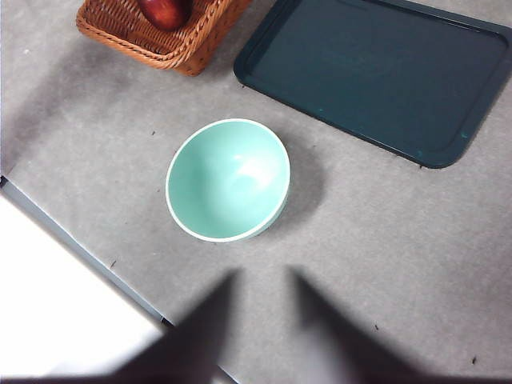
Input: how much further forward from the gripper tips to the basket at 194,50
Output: In the pointing direction, the distance still to close between the jaws and the basket at 194,50 is 12.2 inches.
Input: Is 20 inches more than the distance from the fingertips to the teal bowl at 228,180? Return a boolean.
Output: True
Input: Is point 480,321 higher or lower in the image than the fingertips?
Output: Point 480,321 is lower in the image.
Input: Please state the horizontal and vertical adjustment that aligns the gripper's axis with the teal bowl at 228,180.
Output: To center the teal bowl at 228,180 on the tool axis, the gripper moves 1.4 inches to the left and 2.2 inches down.
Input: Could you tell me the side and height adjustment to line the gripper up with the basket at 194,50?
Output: Lining up the fingers on the basket at 194,50 means moving them 2.8 inches to the left and 2.9 inches up.
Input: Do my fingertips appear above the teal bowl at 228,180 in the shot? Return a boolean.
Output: False.
